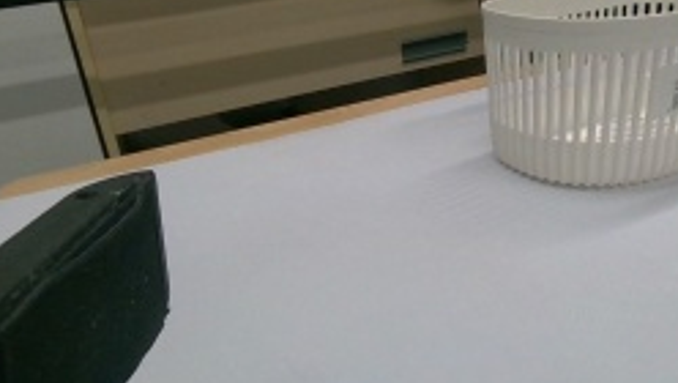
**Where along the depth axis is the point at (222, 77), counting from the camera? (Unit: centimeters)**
Roughly 149.4 centimeters.

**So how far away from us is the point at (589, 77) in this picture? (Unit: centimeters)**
Somewhere near 30.5 centimeters.

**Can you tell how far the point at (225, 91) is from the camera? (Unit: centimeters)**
It's roughly 151.3 centimeters from the lens.

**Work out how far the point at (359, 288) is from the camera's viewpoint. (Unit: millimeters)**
Roughly 282 millimeters.

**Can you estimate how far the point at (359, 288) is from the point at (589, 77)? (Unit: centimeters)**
I get 16.4 centimeters.

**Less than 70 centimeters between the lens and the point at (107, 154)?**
no

